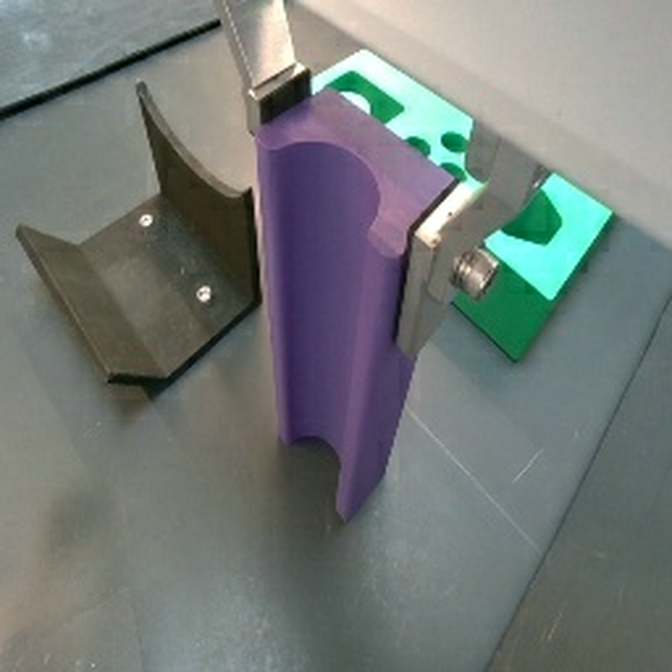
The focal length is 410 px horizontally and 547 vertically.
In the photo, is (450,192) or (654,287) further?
(654,287)

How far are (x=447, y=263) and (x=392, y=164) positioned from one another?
0.031 meters

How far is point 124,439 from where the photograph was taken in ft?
0.785

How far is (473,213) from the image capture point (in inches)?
4.01

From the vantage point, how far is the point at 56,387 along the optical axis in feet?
0.828

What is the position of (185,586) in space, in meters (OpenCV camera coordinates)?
(-0.072, 0.095, 0.205)

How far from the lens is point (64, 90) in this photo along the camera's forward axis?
399mm

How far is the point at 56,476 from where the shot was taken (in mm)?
227

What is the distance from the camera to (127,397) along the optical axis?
0.252 m

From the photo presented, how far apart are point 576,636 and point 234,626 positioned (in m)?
0.156

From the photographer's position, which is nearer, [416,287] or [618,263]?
[416,287]

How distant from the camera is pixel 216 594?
205mm

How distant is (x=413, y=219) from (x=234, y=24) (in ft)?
0.225

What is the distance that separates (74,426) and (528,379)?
28.8 cm

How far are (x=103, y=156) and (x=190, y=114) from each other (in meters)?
0.085

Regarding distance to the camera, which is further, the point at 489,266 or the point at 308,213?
the point at 308,213

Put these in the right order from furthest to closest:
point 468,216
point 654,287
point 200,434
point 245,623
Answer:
point 654,287 → point 200,434 → point 245,623 → point 468,216

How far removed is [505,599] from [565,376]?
4.99 inches

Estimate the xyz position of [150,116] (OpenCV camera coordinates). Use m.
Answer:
(-0.122, -0.113, 0.279)

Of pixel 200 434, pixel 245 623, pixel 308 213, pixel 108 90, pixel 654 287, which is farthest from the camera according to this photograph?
pixel 108 90

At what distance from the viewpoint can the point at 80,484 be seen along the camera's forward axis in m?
0.226

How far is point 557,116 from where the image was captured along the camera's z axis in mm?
66

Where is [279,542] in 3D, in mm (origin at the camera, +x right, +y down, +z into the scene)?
(-26, 83, 218)
